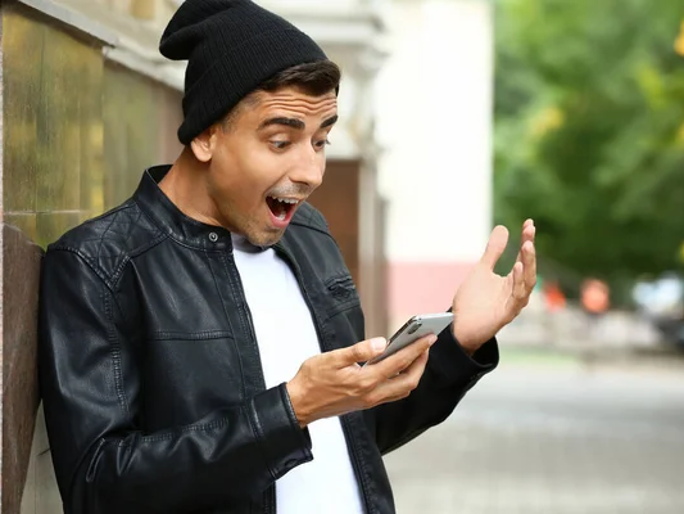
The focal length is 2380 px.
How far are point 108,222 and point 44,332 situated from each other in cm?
25

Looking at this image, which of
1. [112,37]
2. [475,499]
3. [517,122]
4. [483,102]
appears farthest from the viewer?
[517,122]

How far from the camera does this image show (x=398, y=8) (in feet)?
140

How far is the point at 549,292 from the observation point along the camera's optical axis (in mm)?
63466

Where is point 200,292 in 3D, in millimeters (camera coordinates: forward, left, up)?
(3986, 237, -59)

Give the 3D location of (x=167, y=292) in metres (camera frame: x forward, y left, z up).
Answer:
(3.94, 0.29, -0.06)

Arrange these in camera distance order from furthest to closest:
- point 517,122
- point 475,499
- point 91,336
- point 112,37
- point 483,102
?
point 517,122 → point 483,102 → point 475,499 → point 112,37 → point 91,336

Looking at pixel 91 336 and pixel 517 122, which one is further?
pixel 517 122

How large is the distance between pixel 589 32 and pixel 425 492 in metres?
38.3

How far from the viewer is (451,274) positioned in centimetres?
4184

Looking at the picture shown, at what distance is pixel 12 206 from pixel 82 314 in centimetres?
30

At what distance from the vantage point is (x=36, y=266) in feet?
13.6

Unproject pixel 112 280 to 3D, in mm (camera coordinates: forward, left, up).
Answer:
(3867, 374, -39)

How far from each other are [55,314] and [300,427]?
0.47 m

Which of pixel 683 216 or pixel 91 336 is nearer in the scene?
pixel 91 336

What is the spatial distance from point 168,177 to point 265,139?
1.02 ft

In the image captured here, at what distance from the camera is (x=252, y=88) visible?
12.6ft

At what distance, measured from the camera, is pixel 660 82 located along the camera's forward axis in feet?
126

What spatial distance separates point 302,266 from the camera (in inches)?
171

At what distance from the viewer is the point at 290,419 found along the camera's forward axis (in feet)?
12.0

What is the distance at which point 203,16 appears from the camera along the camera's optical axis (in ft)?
13.2

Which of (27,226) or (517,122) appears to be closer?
(27,226)

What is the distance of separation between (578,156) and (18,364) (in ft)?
168
